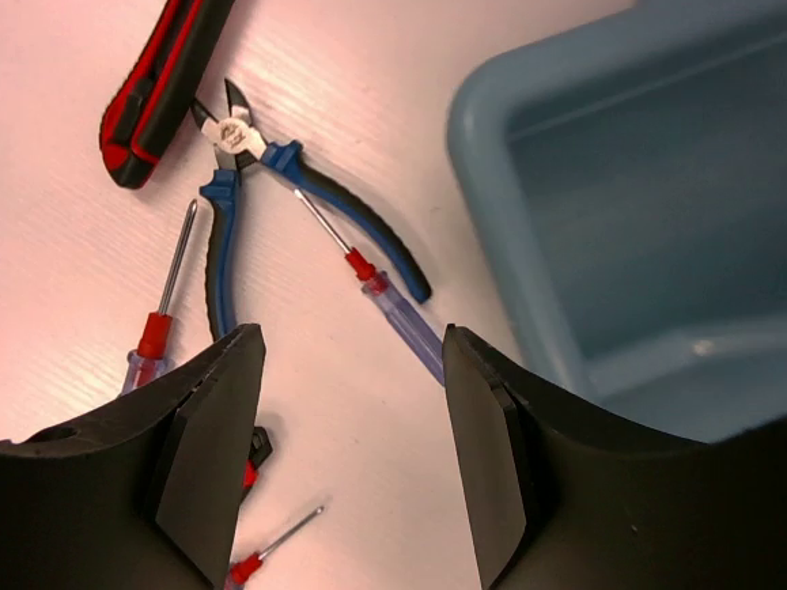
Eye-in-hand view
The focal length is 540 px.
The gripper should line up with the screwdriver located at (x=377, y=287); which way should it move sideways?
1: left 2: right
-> 2: right
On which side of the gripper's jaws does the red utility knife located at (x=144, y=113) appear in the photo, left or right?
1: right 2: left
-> 2: left
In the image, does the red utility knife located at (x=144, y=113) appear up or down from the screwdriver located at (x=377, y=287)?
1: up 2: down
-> 1: up
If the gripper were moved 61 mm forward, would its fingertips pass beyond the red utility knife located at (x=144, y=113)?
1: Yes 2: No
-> 2: No
